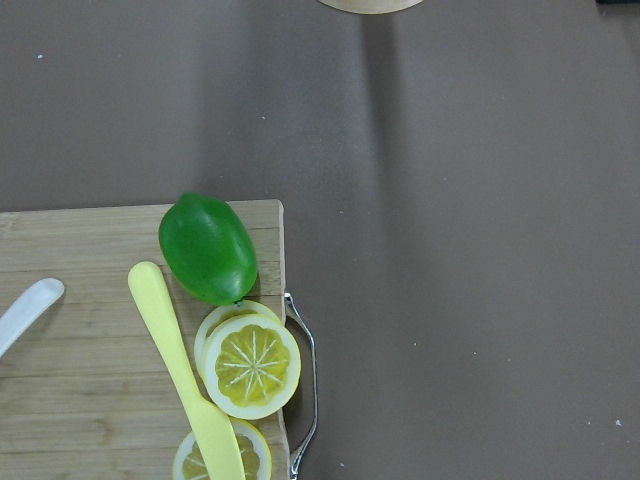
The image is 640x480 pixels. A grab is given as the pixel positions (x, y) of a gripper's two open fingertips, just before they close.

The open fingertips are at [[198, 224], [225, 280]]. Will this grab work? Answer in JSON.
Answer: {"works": false, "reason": "too_narrow"}

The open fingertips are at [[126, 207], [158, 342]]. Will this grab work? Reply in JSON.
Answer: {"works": false, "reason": "misses"}

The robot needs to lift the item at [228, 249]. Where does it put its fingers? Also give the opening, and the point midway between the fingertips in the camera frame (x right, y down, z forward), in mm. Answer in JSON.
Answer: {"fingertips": [[162, 276], [265, 225]], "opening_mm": 70, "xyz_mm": [-66, 8, 287]}

